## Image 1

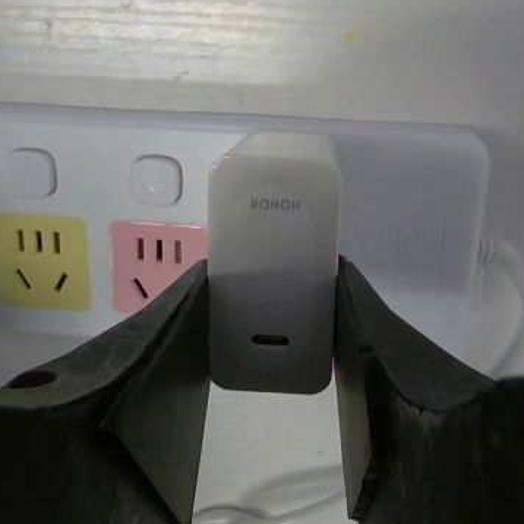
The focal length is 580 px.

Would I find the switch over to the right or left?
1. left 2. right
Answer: 1
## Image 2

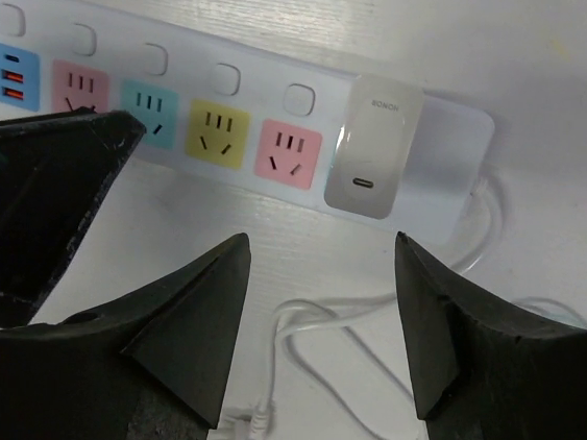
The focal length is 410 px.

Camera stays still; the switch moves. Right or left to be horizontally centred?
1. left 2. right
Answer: 1
